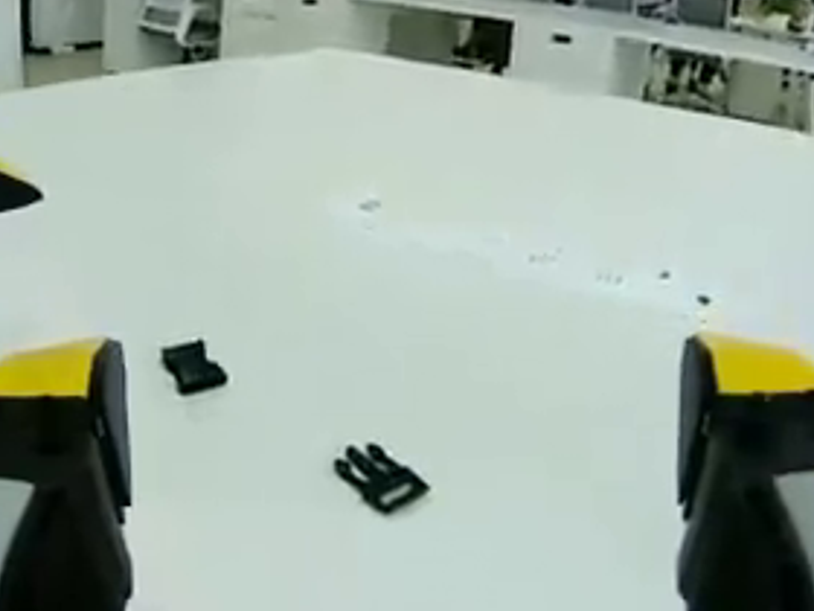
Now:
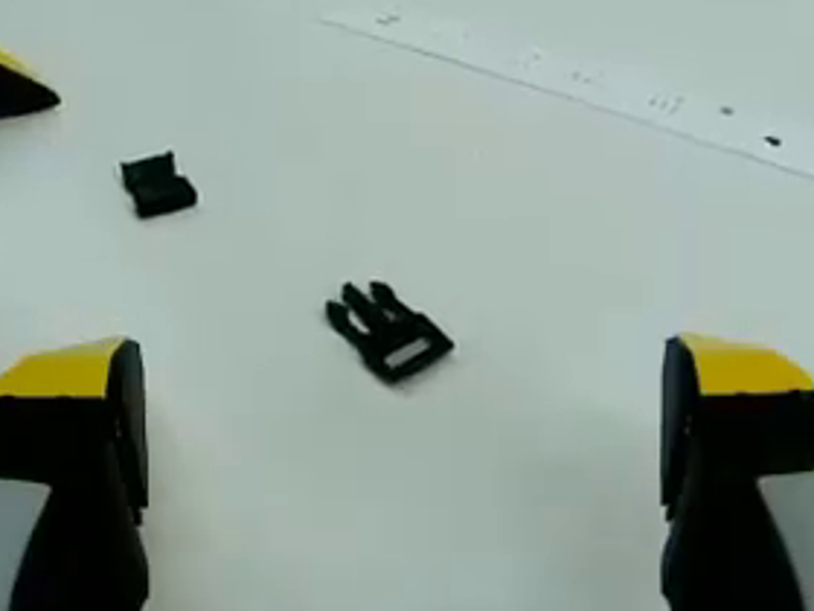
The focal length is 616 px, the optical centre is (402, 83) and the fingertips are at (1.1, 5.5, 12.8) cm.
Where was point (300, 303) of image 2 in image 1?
[312, 460]
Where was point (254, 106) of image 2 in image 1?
[255, 295]
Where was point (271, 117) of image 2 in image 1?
[272, 307]
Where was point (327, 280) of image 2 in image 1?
[334, 443]
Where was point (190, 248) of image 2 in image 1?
[222, 418]
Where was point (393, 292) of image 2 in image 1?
[384, 451]
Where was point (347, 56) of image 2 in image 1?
[332, 247]
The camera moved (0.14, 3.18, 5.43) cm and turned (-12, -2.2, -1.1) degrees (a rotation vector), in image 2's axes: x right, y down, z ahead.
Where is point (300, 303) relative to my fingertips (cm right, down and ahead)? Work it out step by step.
Same point in image 1: (312, 460)
Lens distortion: too large to triangulate
Depth: about 15.1 cm
Right of the camera: about -2.6 cm
Down from the camera: about 5.7 cm
From the fingertips = (right, down, depth) - fingertips = (-2.6, 5.7, 15.1) - (1.1, 5.5, 12.8) = (-3.7, 0.2, 2.3) cm
Between the fingers? no
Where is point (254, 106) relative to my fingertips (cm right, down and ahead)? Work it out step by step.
Same point in image 1: (255, 295)
Lens distortion: too large to triangulate
Depth: about 25.1 cm
Right of the camera: about -6.2 cm
Down from the camera: about 0.9 cm
From the fingertips = (right, down, depth) - fingertips = (-6.2, 0.9, 25.1) - (1.1, 5.5, 12.8) = (-7.3, -4.6, 12.3) cm
Between the fingers? no
